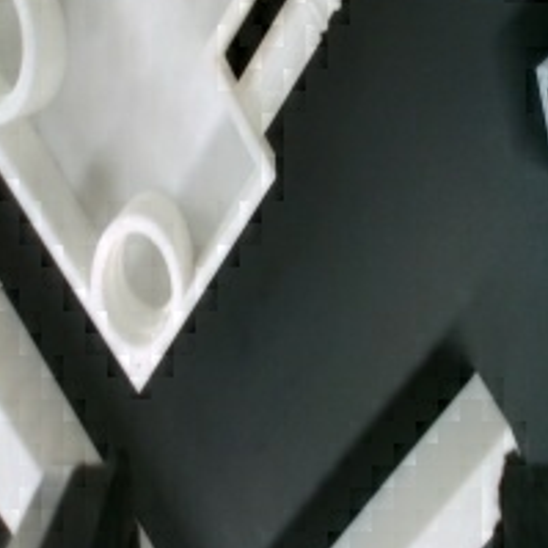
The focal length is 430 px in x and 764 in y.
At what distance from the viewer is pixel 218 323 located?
196 mm

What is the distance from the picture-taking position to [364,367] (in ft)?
0.659

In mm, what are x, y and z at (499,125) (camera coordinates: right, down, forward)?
(97, -36, 183)

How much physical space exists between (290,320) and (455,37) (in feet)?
0.318

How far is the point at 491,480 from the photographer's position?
0.578 feet

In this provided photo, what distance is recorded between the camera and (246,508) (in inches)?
8.31

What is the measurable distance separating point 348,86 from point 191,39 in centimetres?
6.5

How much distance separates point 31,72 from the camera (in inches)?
5.94

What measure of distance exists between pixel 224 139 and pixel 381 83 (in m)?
0.067

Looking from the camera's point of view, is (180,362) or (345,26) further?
(180,362)

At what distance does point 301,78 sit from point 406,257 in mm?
65

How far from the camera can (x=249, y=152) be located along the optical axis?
0.594ft

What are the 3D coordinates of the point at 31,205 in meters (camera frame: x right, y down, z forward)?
(-0.085, -0.014, 0.156)

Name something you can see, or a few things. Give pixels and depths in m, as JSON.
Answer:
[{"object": "white rail strip", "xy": [389, 483], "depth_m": 0.208}]

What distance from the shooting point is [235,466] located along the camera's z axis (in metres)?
0.207

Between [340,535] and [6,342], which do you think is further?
[340,535]

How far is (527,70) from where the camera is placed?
0.180 meters

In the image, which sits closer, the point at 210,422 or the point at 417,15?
the point at 417,15
